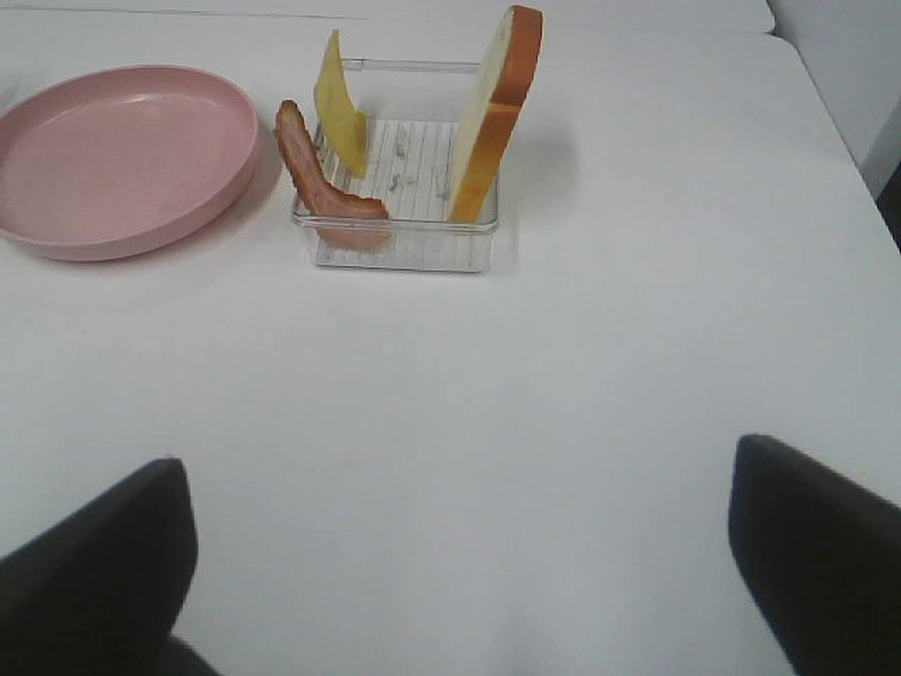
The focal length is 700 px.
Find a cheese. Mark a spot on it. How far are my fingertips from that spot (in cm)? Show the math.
Where the fingertips would meet: at (451, 495), depth ≈ 12.0 cm
Cheese: at (338, 106), depth ≈ 53.1 cm
Ahead = object depth − fingertip depth = 53.1 − 12.0 = 41.1 cm
Right of the fingertips ≈ -8.4 cm
Down from the fingertips ≈ -18.6 cm
Total distance = √(ahead² + right² + down²) = √(41.1² + (-8.4)² + (-18.6)²) = 45.9 cm
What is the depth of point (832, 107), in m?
0.596
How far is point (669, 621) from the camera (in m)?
0.335
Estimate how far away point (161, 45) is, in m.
0.662
